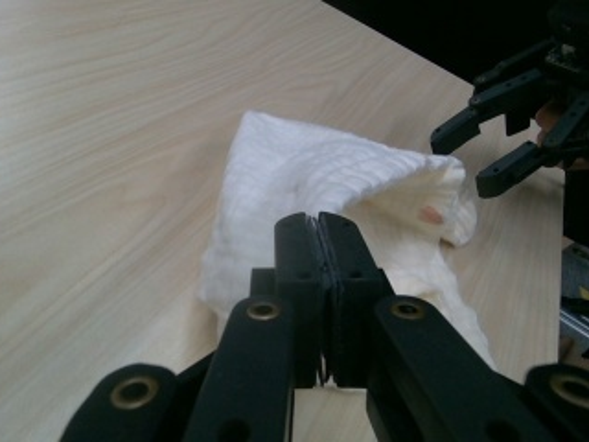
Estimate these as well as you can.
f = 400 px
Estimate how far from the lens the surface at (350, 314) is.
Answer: Depth: 7.8cm.
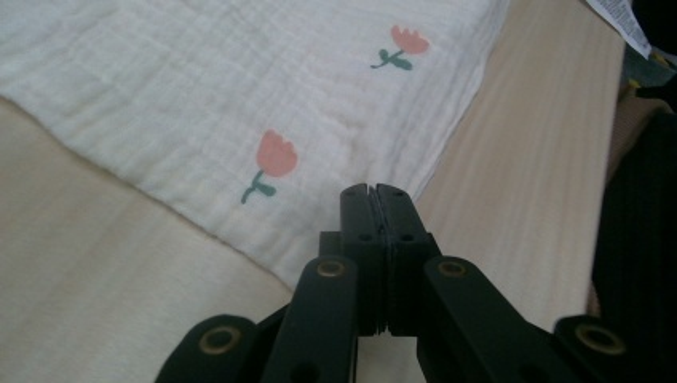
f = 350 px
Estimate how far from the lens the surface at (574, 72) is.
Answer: Depth: 17.4cm.
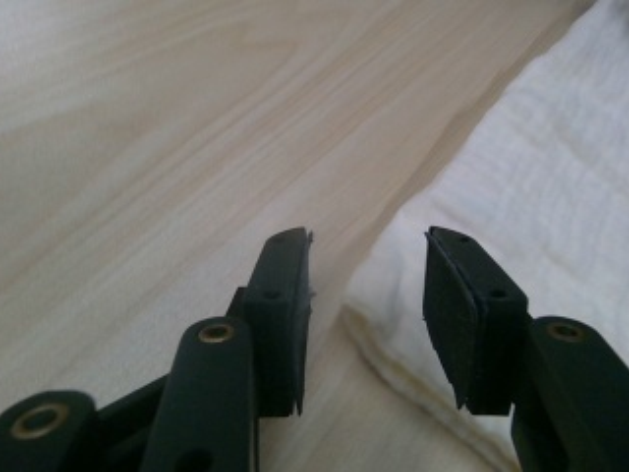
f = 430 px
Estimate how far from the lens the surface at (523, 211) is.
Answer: Depth: 16.5cm.
